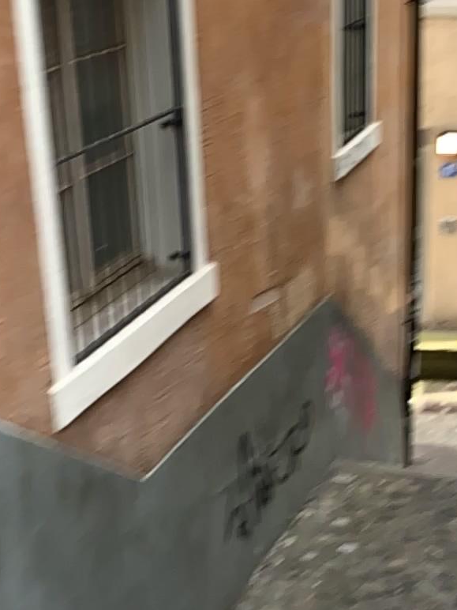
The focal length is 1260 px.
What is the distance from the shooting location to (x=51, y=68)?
3747 mm

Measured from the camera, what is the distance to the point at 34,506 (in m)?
3.74

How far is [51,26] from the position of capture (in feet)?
12.3

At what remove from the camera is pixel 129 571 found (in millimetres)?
4499

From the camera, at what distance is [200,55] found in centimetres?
486

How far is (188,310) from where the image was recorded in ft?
16.3

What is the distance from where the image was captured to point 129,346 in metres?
4.43

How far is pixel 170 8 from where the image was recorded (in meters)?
4.63
